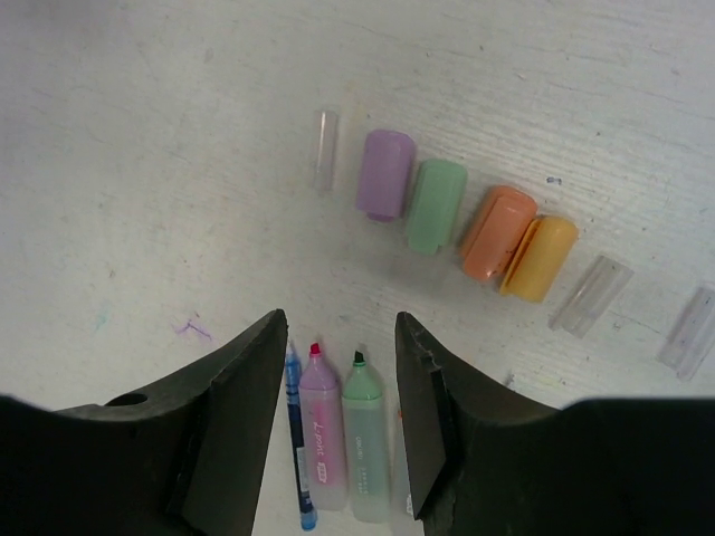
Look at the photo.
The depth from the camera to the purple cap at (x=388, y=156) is 21 centimeters.
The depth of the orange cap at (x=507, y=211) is 20 centimeters.
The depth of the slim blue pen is 27 centimeters.
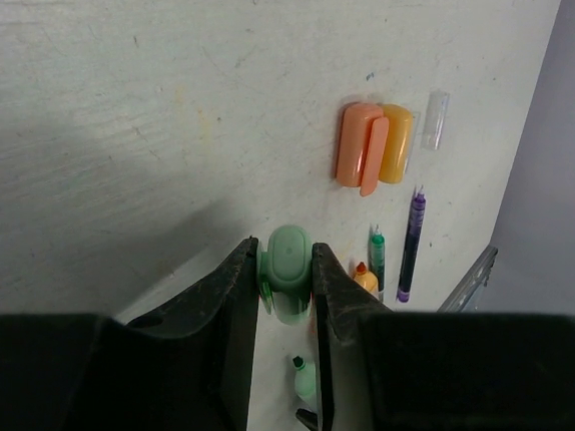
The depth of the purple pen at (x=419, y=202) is 30 centimeters.
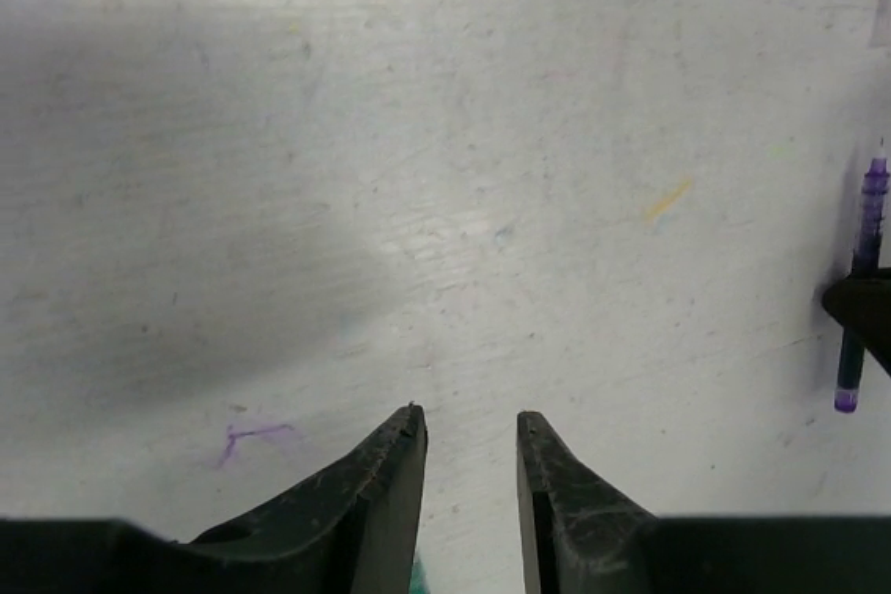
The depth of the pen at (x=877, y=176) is 25 centimeters.
